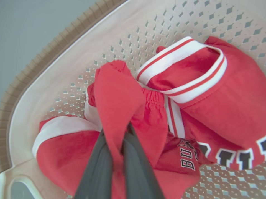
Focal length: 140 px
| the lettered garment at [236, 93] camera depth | 5.2 in |
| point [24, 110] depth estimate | 4.6 in |
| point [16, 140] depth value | 4.5 in |
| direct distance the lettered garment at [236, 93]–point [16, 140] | 8.2 in |
